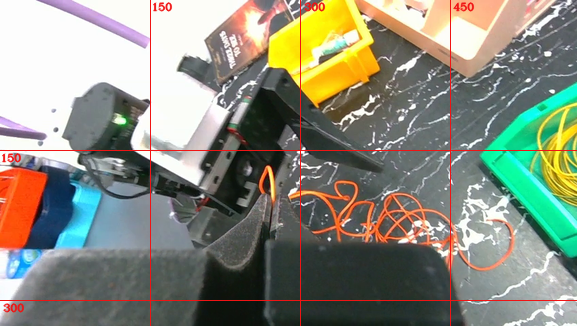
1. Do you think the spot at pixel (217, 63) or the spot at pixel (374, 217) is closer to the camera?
the spot at pixel (374, 217)
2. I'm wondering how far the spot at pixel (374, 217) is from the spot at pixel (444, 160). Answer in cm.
11.3 centimeters
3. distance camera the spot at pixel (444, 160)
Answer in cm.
36.6 centimeters
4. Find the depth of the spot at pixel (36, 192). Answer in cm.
70.4 centimeters
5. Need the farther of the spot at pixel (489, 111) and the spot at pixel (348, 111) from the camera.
the spot at pixel (348, 111)
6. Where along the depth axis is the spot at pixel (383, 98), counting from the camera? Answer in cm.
43.4 centimeters
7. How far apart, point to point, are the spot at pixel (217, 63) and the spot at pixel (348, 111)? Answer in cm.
35.3 centimeters
